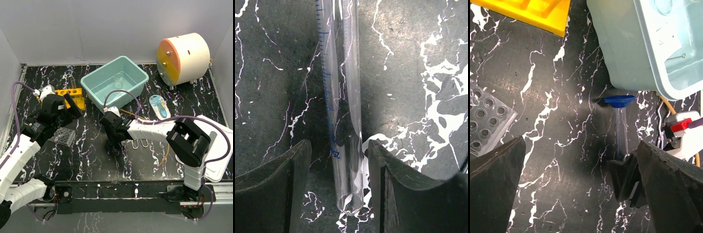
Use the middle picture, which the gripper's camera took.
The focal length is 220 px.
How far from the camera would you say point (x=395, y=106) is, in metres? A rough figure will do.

Around 0.14 metres

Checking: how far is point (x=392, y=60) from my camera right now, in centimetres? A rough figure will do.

Around 13 centimetres

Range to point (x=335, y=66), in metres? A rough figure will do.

Around 0.13 metres

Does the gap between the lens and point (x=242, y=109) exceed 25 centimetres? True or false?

False

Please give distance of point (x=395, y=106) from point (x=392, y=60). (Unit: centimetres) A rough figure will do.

Around 3 centimetres

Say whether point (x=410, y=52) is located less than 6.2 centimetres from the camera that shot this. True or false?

False

